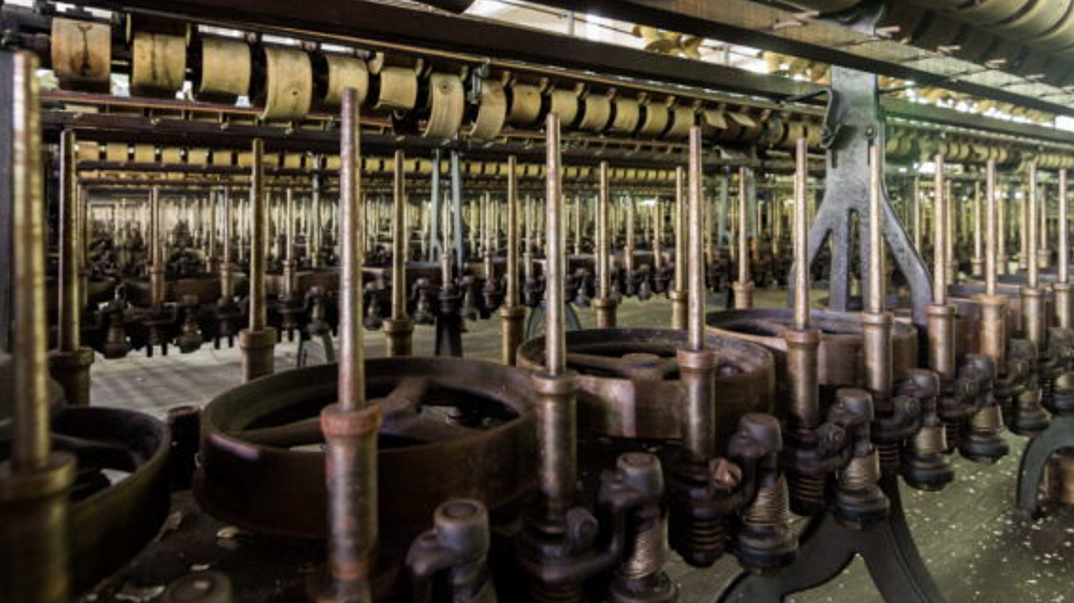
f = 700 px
How far into the scene is the rusted metal rod at column 511, row 303, counting from the camera? 31.7 inches
How long is the large metal wheel at column 413, row 445 from one end to the other? 8.7 inches
Between the rusted metal rod at column 511, row 303 and the cast iron support column at column 853, row 193, how far is it? 19.9 inches
